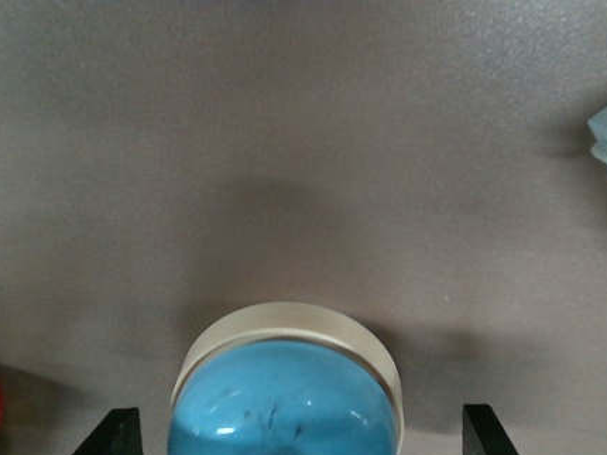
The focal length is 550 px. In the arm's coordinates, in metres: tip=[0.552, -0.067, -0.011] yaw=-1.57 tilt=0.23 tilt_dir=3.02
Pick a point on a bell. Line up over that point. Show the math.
Bell: pixel (281, 441)
Where the gripper would land: (301, 416)
Offset right in the picture ≈ 0.000 m
Offset up in the picture ≈ 0.025 m, ignoring height (the point only appears below the landing spot because of the viewpoint)
Picture right, in the arm's axes = (cos(yaw), sin(yaw)) = (cos(-1.57), sin(-1.57)) = (0.001, -1.000)
Picture up, in the arm's axes = (-sin(yaw), cos(yaw)) = (1.000, 0.001)
Move = offset right * picture right + offset up * picture up = 0.000 * (0.001, -1.000) + 0.025 * (1.000, 0.001) = (0.025, 0.000) m
Goal = tip + move = (0.552, -0.067) + (0.025, 0.000) = (0.577, -0.067) m
Distance to move = sqrt(0.025^2 + 0.000^2) = 0.025 m
Lined up before the move (within 0.02 m)? 0.025 >= 0.02, so no
